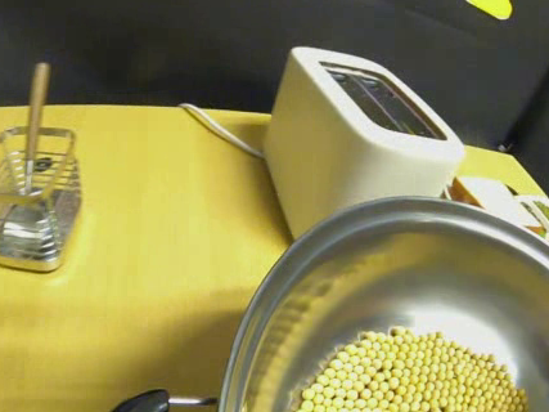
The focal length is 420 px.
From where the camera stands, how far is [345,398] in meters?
0.194

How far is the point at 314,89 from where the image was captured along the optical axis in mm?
386

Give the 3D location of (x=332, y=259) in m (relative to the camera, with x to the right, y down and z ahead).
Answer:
(0.028, 0.028, 0.195)

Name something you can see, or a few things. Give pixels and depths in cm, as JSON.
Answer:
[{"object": "pot", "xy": [432, 380], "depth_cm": 21.8}]

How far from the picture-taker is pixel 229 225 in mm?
424

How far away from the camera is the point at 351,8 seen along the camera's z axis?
2.005ft

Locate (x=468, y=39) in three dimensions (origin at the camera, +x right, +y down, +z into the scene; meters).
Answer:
(0.398, -0.367, 0.679)

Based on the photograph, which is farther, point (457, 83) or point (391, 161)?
point (457, 83)

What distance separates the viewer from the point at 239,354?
0.418 feet

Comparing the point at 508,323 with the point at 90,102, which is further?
the point at 90,102

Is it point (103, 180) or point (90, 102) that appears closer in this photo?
point (103, 180)

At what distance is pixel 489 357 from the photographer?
0.790 feet

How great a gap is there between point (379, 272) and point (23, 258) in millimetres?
285

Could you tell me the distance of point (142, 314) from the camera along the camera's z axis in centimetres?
31.5

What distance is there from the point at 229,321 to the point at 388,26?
605 mm

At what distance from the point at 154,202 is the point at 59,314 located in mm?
177

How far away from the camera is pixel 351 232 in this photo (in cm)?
19.8

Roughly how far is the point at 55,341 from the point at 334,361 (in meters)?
0.215
